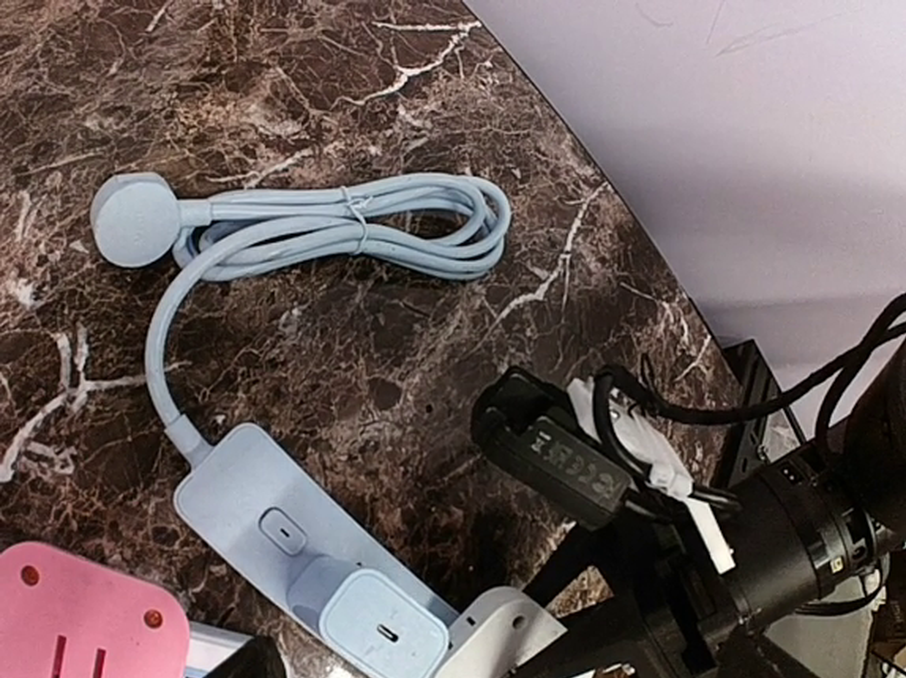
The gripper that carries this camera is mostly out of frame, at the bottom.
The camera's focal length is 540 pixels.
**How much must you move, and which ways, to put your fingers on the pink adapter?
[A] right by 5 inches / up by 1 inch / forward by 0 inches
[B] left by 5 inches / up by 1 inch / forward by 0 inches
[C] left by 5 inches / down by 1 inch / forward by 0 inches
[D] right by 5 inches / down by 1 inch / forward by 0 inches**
C

